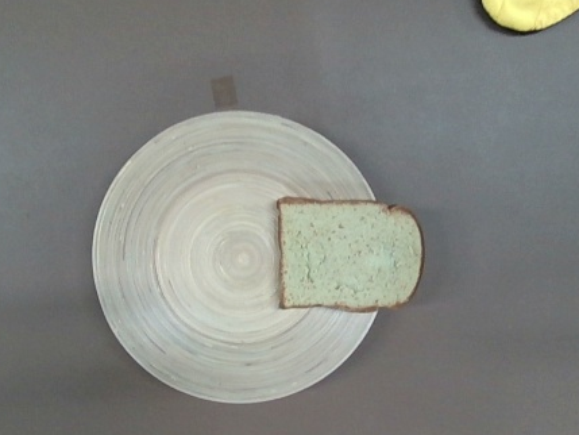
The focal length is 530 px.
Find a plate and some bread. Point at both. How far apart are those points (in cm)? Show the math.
Plate: pixel (185, 253), depth ≈ 56.4 cm
Bread: pixel (350, 253), depth ≈ 51.7 cm
Difference across the image ≈ 16.8 cm
Depth difference = 56.4 − 51.7 = 4.7 cm
Straight-line distance = √(difference across the image² + depth difference²) = √(16.8² + 4.7²) = 17.4 cm
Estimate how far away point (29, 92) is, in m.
0.55
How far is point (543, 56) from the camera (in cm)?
52.2
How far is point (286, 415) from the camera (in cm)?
60.1
